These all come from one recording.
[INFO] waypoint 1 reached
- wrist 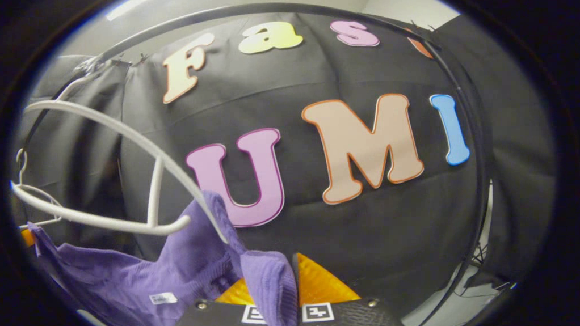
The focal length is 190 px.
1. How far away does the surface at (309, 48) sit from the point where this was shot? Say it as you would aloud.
Fifty-one centimetres
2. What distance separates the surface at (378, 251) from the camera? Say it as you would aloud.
Forty-three centimetres
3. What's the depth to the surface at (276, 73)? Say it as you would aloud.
Fifty centimetres
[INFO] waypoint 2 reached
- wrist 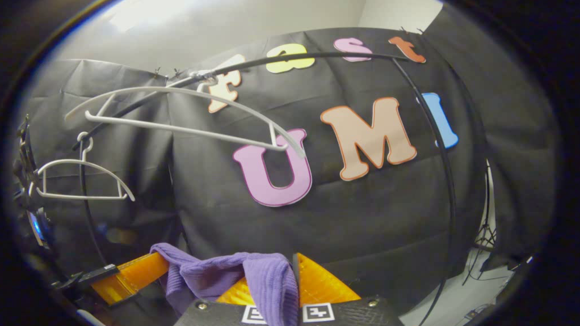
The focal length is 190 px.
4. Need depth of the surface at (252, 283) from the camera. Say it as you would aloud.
Eight centimetres
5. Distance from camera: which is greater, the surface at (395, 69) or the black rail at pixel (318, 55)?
The surface at (395, 69)
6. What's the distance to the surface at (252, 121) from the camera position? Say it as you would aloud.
Seventy-two centimetres
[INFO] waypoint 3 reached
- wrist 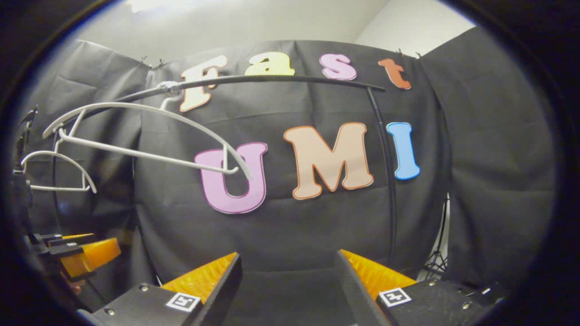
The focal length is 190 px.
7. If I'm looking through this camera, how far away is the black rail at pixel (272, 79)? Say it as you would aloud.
Thirty-five centimetres
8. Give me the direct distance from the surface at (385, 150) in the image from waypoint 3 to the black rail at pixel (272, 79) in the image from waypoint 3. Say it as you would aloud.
Thirty-one centimetres
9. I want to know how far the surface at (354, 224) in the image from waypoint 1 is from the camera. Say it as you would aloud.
Forty-five centimetres
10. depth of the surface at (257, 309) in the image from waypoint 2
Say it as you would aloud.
Six centimetres
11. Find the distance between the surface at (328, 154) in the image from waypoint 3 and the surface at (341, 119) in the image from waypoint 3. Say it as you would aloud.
Nineteen centimetres
